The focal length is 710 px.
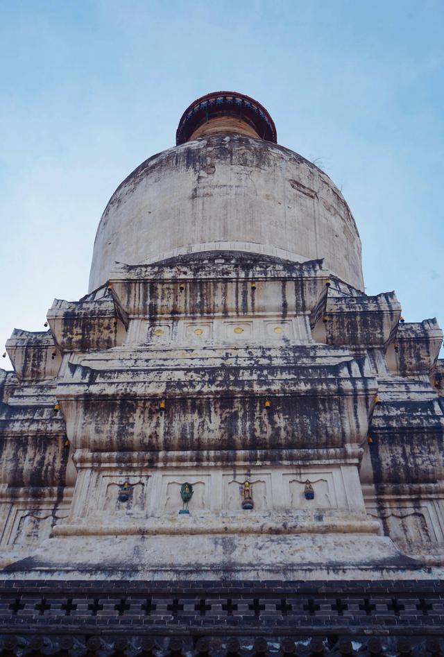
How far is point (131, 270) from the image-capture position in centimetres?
1233

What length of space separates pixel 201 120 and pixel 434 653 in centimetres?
1769

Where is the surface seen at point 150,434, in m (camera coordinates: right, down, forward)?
(-1.00, 1.47, 9.89)

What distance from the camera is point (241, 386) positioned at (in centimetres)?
1006

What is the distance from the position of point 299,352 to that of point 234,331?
153 centimetres

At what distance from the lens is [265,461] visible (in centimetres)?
974

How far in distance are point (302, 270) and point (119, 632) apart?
24.3 ft

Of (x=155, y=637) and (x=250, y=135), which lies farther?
(x=250, y=135)

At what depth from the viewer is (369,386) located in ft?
32.5

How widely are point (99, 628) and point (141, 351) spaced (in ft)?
17.7

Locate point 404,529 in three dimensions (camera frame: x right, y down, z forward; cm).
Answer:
(263, 289, 1023)

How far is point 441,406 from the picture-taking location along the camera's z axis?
10758 mm

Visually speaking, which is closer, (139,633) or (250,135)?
(139,633)

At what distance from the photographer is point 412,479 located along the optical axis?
10.3 metres

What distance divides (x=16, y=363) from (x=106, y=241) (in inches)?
154

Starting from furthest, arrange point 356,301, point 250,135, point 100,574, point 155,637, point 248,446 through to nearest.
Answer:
point 250,135 > point 356,301 > point 248,446 > point 100,574 > point 155,637

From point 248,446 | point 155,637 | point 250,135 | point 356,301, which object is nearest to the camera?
point 155,637

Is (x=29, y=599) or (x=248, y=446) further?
(x=248, y=446)

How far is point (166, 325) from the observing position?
474 inches

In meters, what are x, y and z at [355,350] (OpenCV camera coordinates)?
(2.35, 0.38, 12.55)

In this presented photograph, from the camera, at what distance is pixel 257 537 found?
28.5 ft

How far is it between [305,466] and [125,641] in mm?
4217

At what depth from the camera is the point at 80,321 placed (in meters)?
12.7
